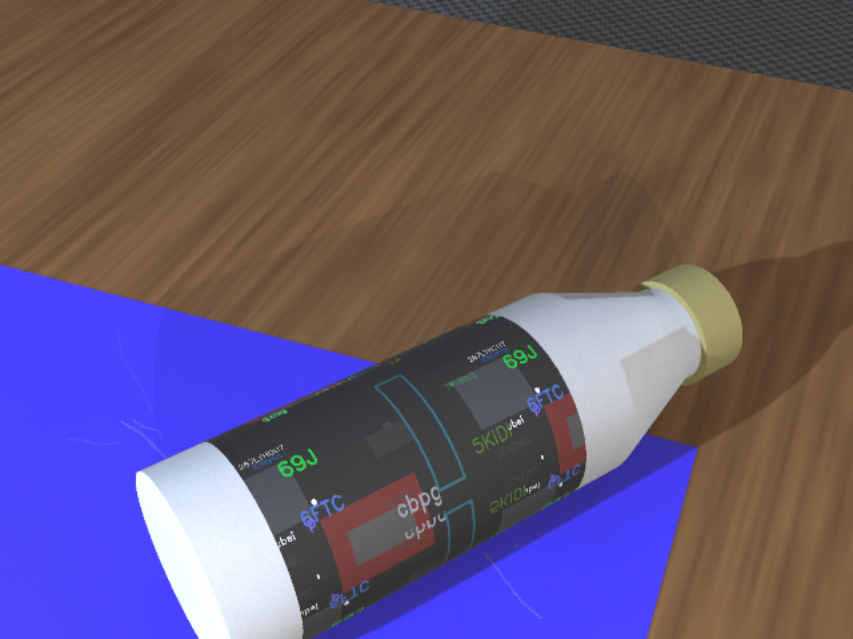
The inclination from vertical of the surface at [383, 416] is 81°.
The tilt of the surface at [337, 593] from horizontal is 83°.
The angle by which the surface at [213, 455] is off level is 17°.
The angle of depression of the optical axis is 40°.
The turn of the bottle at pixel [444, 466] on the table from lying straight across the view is 34°.
